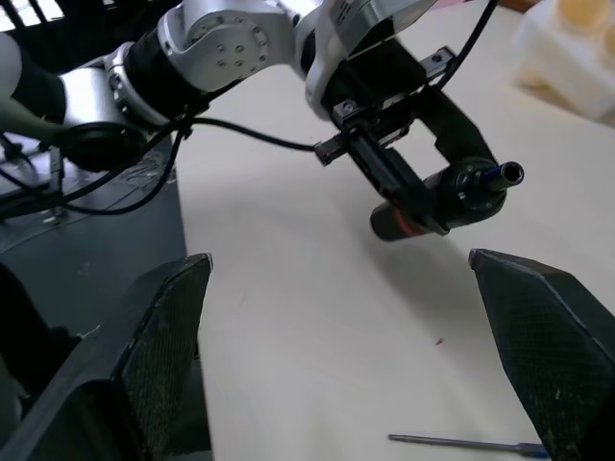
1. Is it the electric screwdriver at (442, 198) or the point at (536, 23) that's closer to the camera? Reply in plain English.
Of the two, the electric screwdriver at (442, 198) and the point at (536, 23), the one nearest the camera is the electric screwdriver at (442, 198).
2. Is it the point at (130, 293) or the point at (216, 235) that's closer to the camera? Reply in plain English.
Of the two, the point at (130, 293) and the point at (216, 235), the one nearest the camera is the point at (130, 293).
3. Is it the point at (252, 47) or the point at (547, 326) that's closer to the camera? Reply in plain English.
Of the two, the point at (252, 47) and the point at (547, 326), the one nearest the camera is the point at (547, 326).
